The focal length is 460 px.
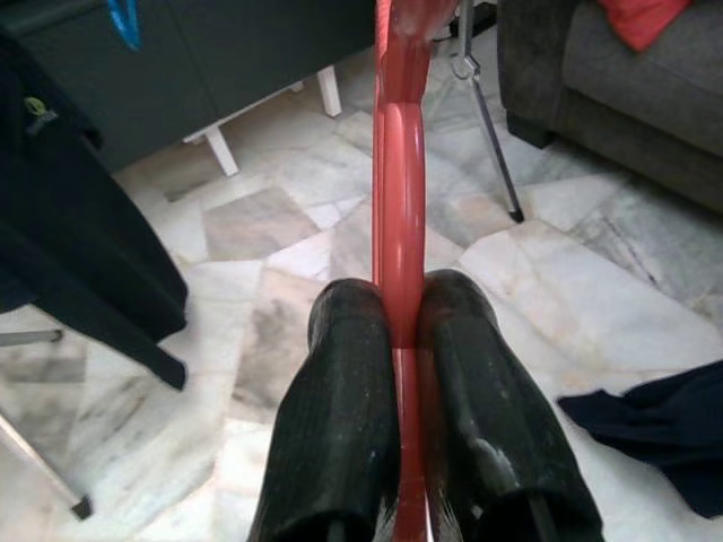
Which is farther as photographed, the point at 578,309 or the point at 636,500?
the point at 578,309

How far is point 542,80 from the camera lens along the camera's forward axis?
3.574 ft

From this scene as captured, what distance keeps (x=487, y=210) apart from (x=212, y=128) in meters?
0.760

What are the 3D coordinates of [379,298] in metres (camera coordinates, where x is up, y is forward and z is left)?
(-0.005, 0.091, -0.002)

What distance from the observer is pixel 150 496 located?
32.82 inches

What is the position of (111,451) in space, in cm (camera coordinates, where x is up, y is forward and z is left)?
(-35.1, 89.6, 50.0)

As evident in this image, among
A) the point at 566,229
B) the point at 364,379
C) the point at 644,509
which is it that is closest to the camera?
the point at 364,379

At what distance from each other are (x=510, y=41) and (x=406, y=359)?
1214mm

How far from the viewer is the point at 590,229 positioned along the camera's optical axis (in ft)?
3.486

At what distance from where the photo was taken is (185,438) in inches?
35.06

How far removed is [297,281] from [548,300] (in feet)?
1.831

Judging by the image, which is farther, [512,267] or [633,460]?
[512,267]

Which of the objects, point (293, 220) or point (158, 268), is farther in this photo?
point (293, 220)

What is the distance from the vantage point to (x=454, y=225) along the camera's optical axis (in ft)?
3.710

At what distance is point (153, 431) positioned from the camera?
0.908 m

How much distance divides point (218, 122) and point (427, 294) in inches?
47.72

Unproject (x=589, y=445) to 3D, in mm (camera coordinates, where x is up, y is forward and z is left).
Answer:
(-298, 786, -380)

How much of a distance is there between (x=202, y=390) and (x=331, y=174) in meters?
0.677

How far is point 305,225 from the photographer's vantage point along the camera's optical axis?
3.941ft

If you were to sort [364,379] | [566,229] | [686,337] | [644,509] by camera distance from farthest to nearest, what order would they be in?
[566,229]
[686,337]
[644,509]
[364,379]

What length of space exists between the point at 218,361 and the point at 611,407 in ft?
2.499

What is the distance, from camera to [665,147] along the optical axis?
93.2 cm

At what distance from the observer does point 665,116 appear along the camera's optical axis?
873 millimetres
